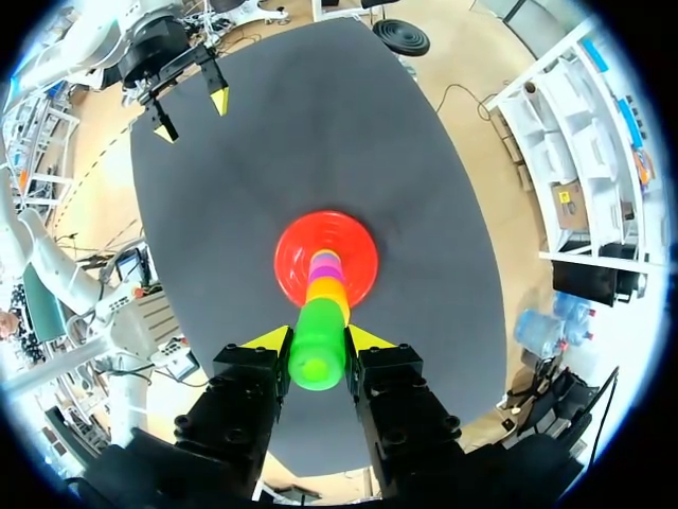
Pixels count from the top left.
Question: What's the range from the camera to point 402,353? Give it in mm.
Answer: 81 mm from the camera.

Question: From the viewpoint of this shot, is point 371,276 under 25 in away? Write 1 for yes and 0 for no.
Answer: 1

